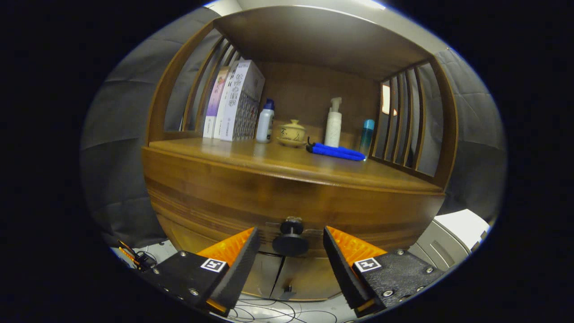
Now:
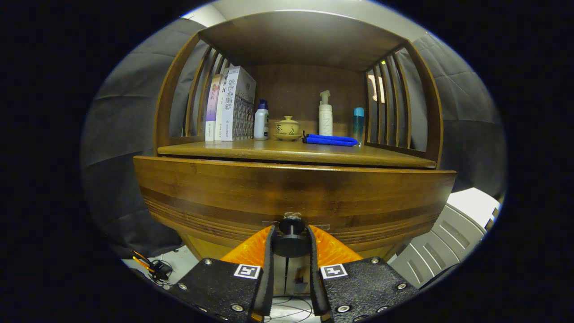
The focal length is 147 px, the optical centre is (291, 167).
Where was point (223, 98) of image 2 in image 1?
[228, 92]
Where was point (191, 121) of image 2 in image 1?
[190, 115]
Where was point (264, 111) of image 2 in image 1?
[270, 112]
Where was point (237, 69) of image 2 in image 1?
[248, 63]
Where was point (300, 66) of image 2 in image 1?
[314, 67]
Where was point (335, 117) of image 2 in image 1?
[343, 127]
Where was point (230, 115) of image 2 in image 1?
[233, 113]
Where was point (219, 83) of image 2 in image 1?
[226, 76]
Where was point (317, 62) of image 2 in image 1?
[332, 65]
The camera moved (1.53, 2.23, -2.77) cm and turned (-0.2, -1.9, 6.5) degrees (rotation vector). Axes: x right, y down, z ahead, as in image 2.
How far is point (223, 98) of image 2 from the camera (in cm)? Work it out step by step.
Same point in image 1: (228, 92)
Lens distortion: too large to triangulate
Depth by eye ~ 31.7 cm
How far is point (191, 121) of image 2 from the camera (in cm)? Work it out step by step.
Same point in image 1: (190, 115)
Lens distortion: too large to triangulate
Depth by eye ~ 29.3 cm
